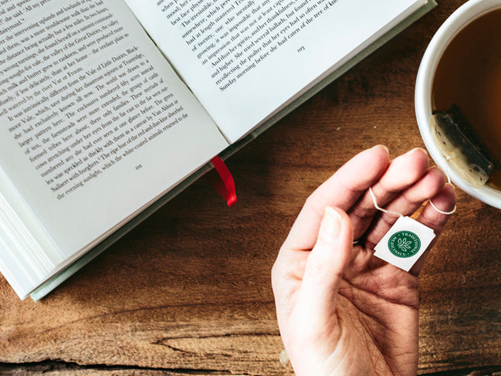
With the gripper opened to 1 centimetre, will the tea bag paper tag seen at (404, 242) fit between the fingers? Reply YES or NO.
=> NO
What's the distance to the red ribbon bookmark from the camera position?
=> 35.7 centimetres
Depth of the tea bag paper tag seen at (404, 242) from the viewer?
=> 31.2 centimetres
